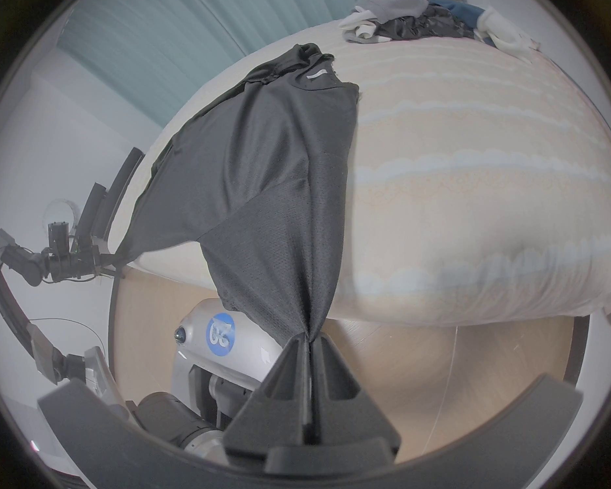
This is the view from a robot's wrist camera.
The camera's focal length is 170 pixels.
the depth at the surface at [228, 126]?
Answer: 22.1 cm
the depth at the surface at [311, 215]?
Answer: 10.9 cm
the depth at the surface at [224, 274]?
Answer: 13.8 cm
the depth at the surface at [392, 285]?
Answer: 9.1 cm
the depth at the surface at [197, 278]?
Answer: 18.7 cm
